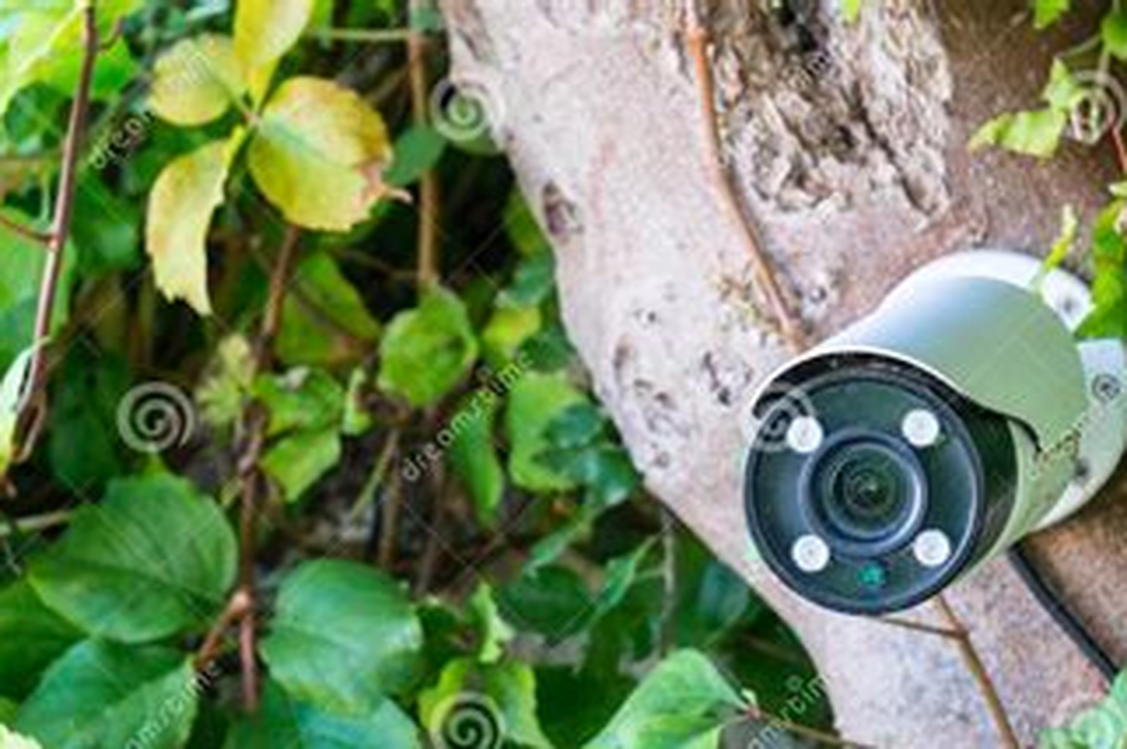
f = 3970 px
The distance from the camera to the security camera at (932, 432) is 1041 millimeters.
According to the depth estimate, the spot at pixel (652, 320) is 1191 millimeters from the camera.
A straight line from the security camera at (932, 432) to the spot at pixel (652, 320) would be 171 millimeters long.
